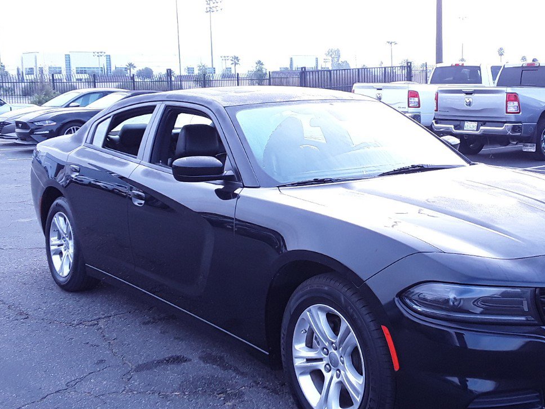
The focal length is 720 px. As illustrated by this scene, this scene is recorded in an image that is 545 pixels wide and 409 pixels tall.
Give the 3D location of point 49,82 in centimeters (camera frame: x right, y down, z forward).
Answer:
(-1057, -585, 3510)

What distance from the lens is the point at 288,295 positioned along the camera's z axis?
3509 millimetres

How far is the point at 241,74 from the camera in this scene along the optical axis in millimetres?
36474

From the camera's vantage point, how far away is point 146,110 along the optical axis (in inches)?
195

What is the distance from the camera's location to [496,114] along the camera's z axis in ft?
43.6

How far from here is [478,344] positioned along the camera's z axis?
2667 mm

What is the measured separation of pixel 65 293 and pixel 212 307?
220 centimetres

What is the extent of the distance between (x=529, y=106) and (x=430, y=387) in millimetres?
11652

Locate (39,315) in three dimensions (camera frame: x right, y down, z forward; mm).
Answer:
(-1610, 768, 5213)

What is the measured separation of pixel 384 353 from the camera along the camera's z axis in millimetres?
2856

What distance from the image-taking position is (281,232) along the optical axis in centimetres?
339

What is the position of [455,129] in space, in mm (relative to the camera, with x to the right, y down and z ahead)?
(3619, -1487, 13889)

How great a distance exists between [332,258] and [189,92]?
6.48 feet

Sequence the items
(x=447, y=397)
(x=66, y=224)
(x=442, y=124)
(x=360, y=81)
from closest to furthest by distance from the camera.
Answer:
(x=447, y=397) < (x=66, y=224) < (x=442, y=124) < (x=360, y=81)

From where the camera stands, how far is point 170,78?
1265 inches

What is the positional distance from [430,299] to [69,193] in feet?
11.4

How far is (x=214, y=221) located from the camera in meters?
3.87

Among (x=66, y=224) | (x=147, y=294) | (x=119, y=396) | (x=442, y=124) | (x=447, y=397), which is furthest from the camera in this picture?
(x=442, y=124)

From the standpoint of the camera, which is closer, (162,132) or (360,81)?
(162,132)

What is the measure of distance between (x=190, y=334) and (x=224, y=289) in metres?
1.01

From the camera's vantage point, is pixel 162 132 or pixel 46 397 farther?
pixel 162 132

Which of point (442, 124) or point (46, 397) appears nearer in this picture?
point (46, 397)

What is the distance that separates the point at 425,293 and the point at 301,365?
2.80ft
